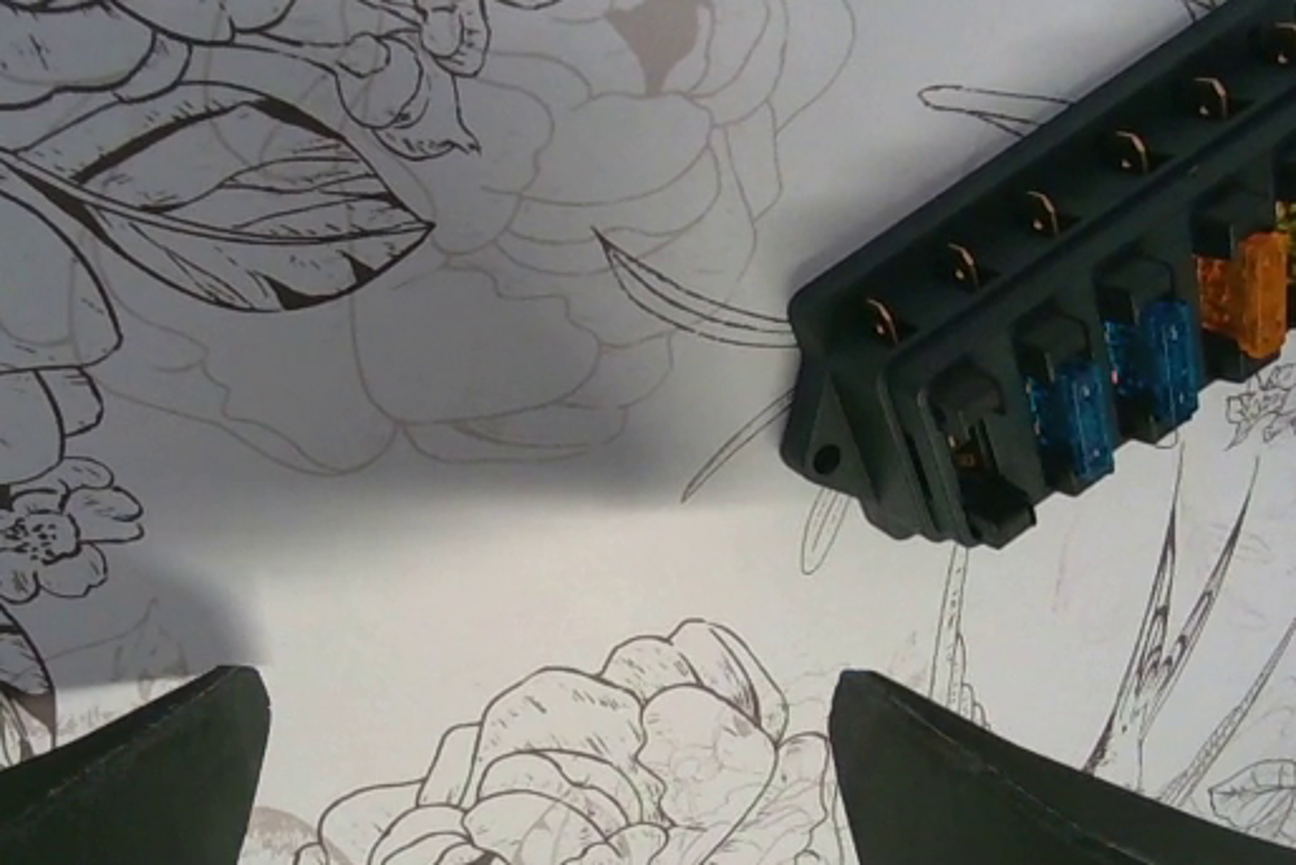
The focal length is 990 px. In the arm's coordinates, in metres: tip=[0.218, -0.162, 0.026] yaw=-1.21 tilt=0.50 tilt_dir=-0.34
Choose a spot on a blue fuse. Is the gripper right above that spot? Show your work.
Blue fuse: at (1070, 407)
Where the gripper would land: (472, 614)
Offset right in the picture ≈ 0.084 m
Offset up in the picture ≈ 0.039 m
Picture right, in the arm's axes = (cos(yaw), sin(yaw)) = (cos(-1.21), sin(-1.21)) = (0.353, -0.936)
Picture up, in the arm's axes = (-sin(yaw), cos(yaw)) = (0.936, 0.353)
Move = offset right × picture right + offset up × picture up = 0.084 × (0.353, -0.936) + 0.039 × (0.936, 0.353) = (0.066, -0.065) m
Target = tip + move = (0.218, -0.162) + (0.066, -0.065) = (0.284, -0.227) m
Distance to move = √(0.066² + (-0.065)²) = 0.093 m
Lined up (within 0.02 m)? 0.093 ≥ 0.02, so no
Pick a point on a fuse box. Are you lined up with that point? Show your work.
Fuse box: at (1042, 324)
Where the gripper would land: (472, 614)
Offset right in the picture ≈ 0.080 m
Offset up in the picture ≈ 0.050 m
Picture right, in the arm's axes = (cos(yaw), sin(yaw)) = (cos(-1.21), sin(-1.21)) = (0.353, -0.936)
Picture up, in the arm's axes = (-sin(yaw), cos(yaw)) = (0.936, 0.353)
Move = offset right × picture right + offset up × picture up = 0.080 × (0.353, -0.936) + 0.050 × (0.936, 0.353) = (0.075, -0.057) m
Target = tip + move = (0.218, -0.162) + (0.075, -0.057) = (0.293, -0.219) m
Distance to move = √(0.075² + (-0.057)²) = 0.094 m
Lined up (within 0.02 m)? 0.094 ≥ 0.02, so no
